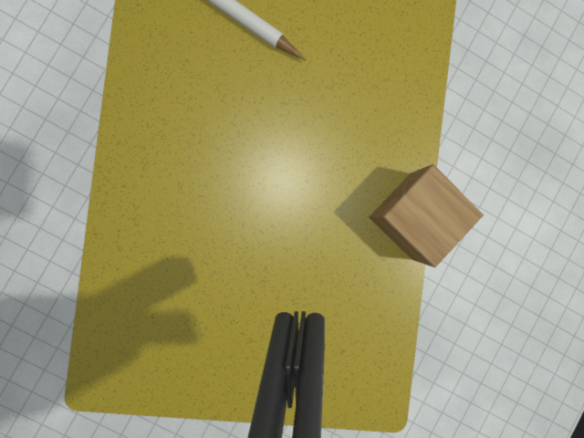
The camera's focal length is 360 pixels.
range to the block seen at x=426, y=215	7 in
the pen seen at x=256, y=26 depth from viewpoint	8 in
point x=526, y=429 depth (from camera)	9 in
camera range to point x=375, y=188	9 in
